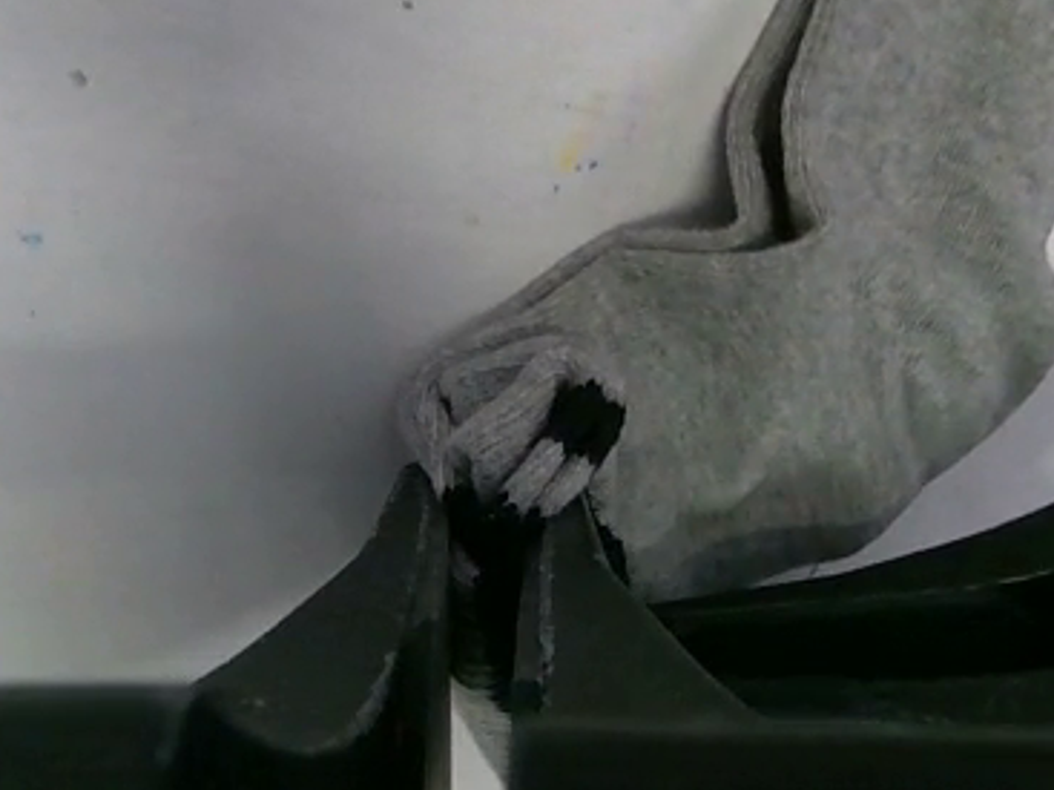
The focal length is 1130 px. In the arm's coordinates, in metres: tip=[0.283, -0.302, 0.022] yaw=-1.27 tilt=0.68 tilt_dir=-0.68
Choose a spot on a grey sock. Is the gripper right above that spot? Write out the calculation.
Grey sock: pixel (799, 357)
Where the gripper would land: (457, 449)
Offset right in the picture ≈ 0.054 m
Offset up in the picture ≈ 0.004 m
Picture right, in the arm's axes = (cos(yaw), sin(yaw)) = (cos(-1.27), sin(-1.27)) = (0.296, -0.955)
Picture up, in the arm's axes = (-sin(yaw), cos(yaw)) = (0.955, 0.296)
Move = offset right · picture right + offset up · picture up = 0.054 · (0.296, -0.955) + 0.004 · (0.955, 0.296) = (0.020, -0.050) m
Target = tip + move = (0.283, -0.302) + (0.020, -0.050) = (0.303, -0.352) m
Distance to move = √(0.020² + (-0.050)²) = 0.054 m
Lined up (within 0.02 m)? 0.054 ≥ 0.02, so no
